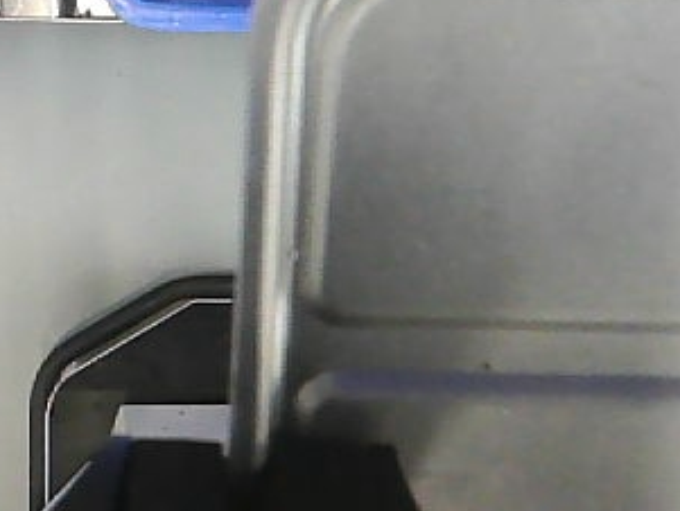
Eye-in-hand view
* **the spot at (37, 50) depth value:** 38.9 in
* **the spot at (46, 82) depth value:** 39.2 in
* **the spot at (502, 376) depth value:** 5.4 in
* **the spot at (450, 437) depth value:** 5.4 in
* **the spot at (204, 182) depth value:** 40.3 in
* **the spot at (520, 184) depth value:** 5.2 in
